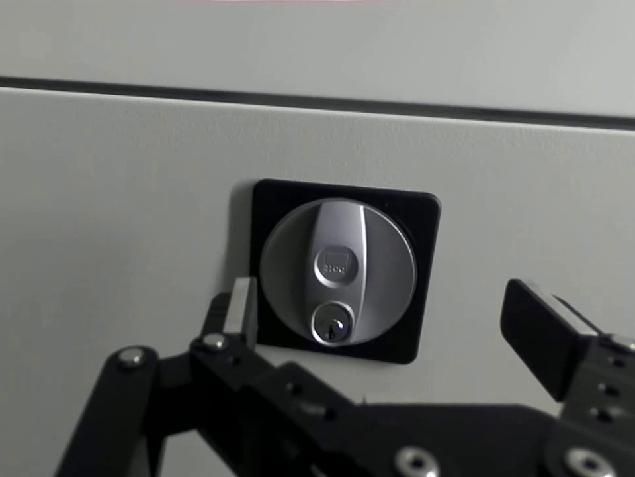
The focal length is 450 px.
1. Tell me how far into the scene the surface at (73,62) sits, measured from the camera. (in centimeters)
Its depth is about 23.6 cm.
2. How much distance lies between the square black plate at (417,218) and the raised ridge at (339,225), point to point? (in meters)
0.038 m
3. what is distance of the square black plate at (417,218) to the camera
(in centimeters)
I'd say 22.2 cm.
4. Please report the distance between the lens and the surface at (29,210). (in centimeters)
I'd estimate 24.7 cm.
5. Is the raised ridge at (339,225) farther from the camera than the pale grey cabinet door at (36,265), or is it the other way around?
It would be the pale grey cabinet door.
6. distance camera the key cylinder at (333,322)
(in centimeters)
Its depth is about 22.4 cm.
